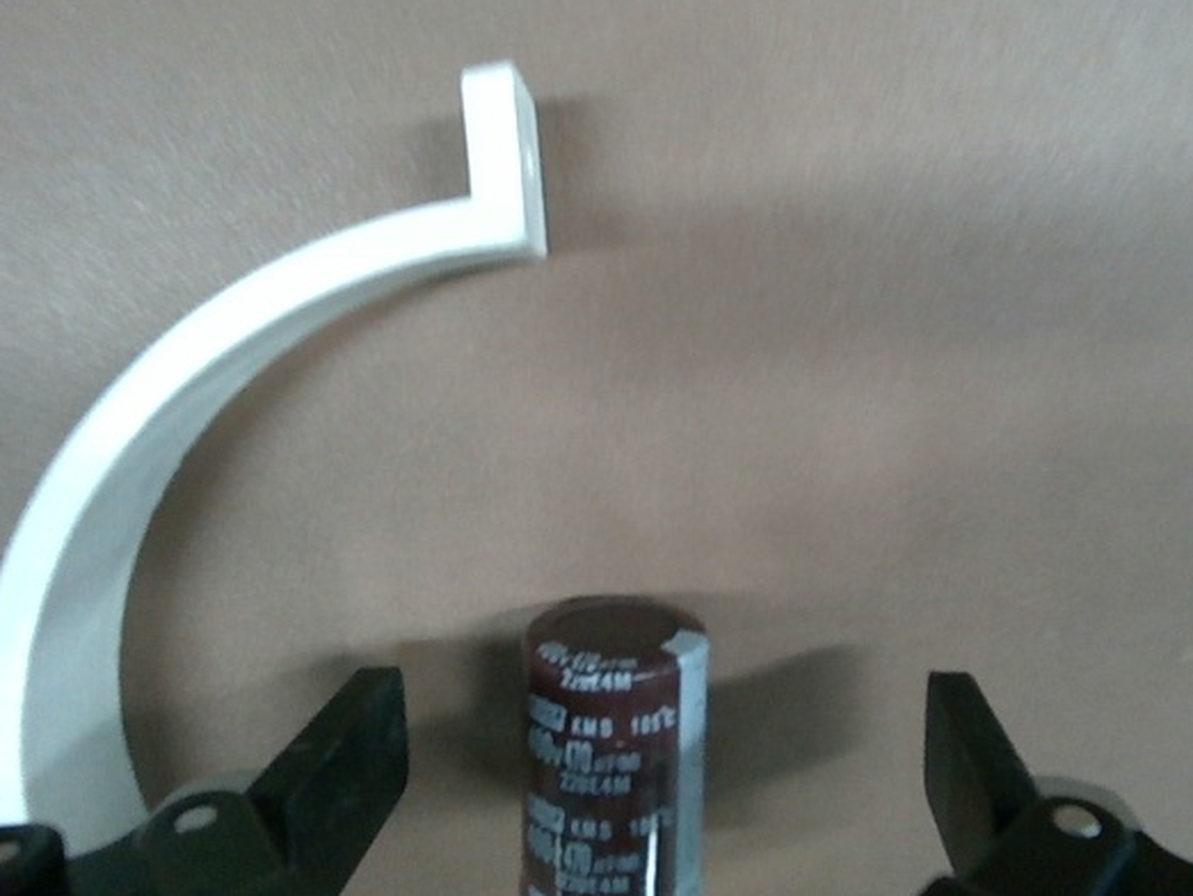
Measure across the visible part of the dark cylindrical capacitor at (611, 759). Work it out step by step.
Physical size ≈ 2.6 cm
Opposite edges: (532, 759), (703, 761)
Size in the image = √((703 − 532)² + (761 − 759)²) = 171 px
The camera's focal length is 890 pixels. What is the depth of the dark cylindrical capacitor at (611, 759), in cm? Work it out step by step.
Depth = focal length × physical size ÷ size in the image = 890 × 2.6 ÷ 171 = 13.5 cm
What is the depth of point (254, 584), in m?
0.149
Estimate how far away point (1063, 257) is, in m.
0.158
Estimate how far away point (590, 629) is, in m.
0.143
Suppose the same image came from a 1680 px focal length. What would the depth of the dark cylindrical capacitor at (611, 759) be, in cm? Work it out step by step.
Depth = focal length × physical size ÷ size in the image = 1680 × 2.6 ÷ 171 = 25.5 cm
